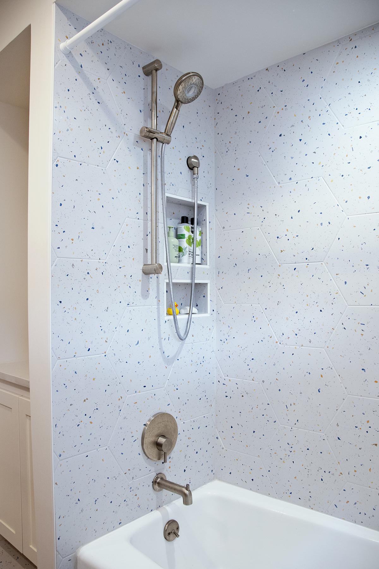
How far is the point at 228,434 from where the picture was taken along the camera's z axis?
6.20ft

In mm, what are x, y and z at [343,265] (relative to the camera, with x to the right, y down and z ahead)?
(584, -74, 1535)

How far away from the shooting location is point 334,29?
1499 millimetres

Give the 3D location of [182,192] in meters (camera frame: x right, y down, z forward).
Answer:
(-0.03, -0.41, 1.82)

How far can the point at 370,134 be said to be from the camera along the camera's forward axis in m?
1.48

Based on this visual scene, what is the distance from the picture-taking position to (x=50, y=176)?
1.32 metres

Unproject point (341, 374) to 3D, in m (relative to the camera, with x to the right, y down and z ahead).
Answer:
(0.57, 0.34, 1.53)

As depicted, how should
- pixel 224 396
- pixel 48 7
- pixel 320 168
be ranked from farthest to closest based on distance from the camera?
pixel 224 396
pixel 320 168
pixel 48 7

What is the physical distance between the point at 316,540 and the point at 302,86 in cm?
176

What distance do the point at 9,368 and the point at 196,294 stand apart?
3.04 feet

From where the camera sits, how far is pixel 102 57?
1.49 metres

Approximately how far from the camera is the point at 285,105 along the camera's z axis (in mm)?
1715

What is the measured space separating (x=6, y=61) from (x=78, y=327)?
1100 mm

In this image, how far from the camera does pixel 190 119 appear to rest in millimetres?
1874

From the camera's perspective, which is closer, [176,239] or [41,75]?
[41,75]

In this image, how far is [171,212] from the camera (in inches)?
73.7

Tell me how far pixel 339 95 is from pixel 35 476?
1760 millimetres

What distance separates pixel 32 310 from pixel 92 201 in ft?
1.41

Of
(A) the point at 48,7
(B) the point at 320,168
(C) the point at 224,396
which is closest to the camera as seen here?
(A) the point at 48,7

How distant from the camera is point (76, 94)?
1.40m

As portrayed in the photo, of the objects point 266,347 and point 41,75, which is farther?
point 266,347

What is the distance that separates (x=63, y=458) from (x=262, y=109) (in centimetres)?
161
